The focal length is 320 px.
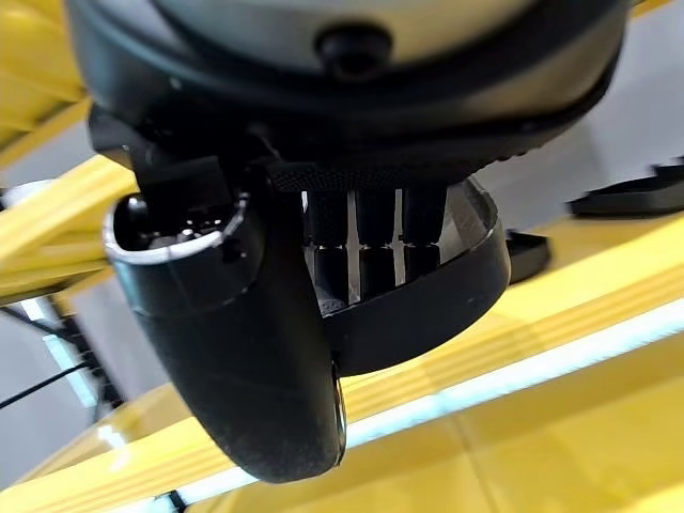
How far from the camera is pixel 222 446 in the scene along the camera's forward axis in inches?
3.42

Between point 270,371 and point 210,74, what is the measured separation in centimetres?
5.9

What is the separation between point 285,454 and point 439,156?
8.4cm

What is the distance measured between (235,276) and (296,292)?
16mm

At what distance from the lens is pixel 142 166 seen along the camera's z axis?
0.062 m

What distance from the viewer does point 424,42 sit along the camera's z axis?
0.046 m

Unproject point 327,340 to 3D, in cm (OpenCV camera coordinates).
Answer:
(-0.3, 2.1, 9.6)

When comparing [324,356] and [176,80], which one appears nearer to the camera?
[176,80]

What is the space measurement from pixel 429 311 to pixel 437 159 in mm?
54

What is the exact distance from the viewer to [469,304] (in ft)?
0.369

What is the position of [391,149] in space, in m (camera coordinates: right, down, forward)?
(0.010, -0.023, 0.062)

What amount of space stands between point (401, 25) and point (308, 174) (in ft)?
0.108

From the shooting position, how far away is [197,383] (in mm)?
74

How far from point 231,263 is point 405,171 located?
0.042 meters

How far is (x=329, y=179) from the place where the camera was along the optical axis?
2.84 inches

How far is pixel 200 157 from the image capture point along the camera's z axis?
0.203 ft

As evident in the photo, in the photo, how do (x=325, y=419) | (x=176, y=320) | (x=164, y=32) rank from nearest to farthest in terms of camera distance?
1. (x=164, y=32)
2. (x=176, y=320)
3. (x=325, y=419)

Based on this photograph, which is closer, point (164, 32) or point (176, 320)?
point (164, 32)

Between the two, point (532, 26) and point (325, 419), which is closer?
point (532, 26)

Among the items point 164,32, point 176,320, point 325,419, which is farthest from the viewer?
point 325,419

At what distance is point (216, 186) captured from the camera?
0.205 feet

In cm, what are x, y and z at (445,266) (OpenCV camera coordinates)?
(3.5, -0.1, 10.5)

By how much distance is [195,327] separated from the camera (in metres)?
0.066
